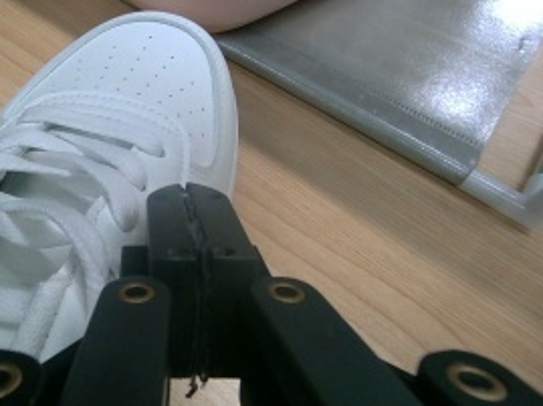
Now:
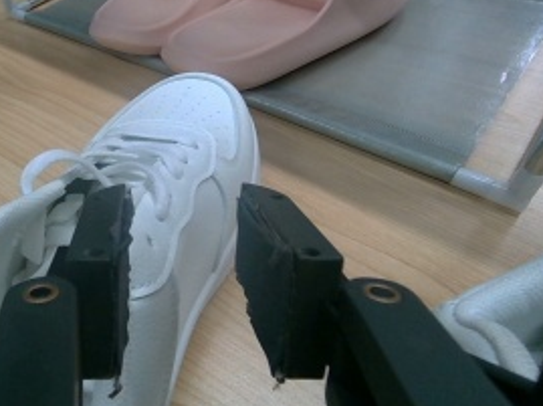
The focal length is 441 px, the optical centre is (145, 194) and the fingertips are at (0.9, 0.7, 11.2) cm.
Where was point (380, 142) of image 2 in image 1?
[380, 124]
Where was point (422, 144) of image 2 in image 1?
[430, 131]
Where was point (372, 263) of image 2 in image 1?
[363, 291]
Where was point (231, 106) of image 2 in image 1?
[209, 73]
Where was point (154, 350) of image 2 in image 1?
out of view
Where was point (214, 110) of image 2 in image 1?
[187, 79]
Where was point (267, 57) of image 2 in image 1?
out of view
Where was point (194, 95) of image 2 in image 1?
[158, 52]
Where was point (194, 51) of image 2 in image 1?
out of view
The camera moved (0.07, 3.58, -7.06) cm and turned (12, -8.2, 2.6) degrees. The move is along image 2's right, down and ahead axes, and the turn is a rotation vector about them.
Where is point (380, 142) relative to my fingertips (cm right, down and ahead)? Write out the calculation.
Same point in image 1: (380, 124)
Lens distortion: small
Corrected for the turn = (380, 124) rotated by (-12, 8.2, -2.6) degrees = (462, 202)
Disparity in x = 462 − 380 = 82 px
Pixels from centre = 462 − 145 = 317 px
Depth = (focal length × move right − pixels from centre × move ahead) ÷ disparity = (441 × 0.07 − 317 × (-7.06)) ÷ 82 = (30.87 − (-2238.02)) ÷ 82 = 2268.89 ÷ 82 = 27.7 cm
Right of the camera = (x − centre x) × depth ÷ focal length = (380 − 145) × 27.7 ÷ 441 = 14.8 cm
Down from the camera = (y − centre y) × depth ÷ focal length = (142 − 194) × 27.7 ÷ 441 = -3.3 cm
Offset = (right, down, depth) − fingertips = (14.8, -3.3, 27.7) − (0.9, 0.7, 11.2) = (13.9, -4.0, 16.5) cm
If I closed now, would that point be between the fingertips? no
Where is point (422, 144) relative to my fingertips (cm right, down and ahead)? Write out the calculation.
Same point in image 1: (430, 131)
Lens distortion: small
Corrected for the turn = (430, 131) rotated by (-12, 8.2, -2.6) degrees = (524, 206)
Disparity in x = 524 − 422 = 102 px
Pixels from centre = 524 − 145 = 379 px
Depth = (focal length × move right − pixels from centre × move ahead) ÷ disparity = (441 × 0.07 − 379 × (-7.06)) ÷ 102 = (30.87 − (-2675.74)) ÷ 102 = 2706.61 ÷ 102 = 26.5 cm
Right of the camera ≈ 16.8 cm
Down from the camera ≈ -3.1 cm
Offset = (right, down, depth) − fingertips = (16.8, -3.1, 26.5) − (0.9, 0.7, 11.2) = (15.9, -3.8, 15.3) cm
If I closed now, would that point be between the fingertips? no
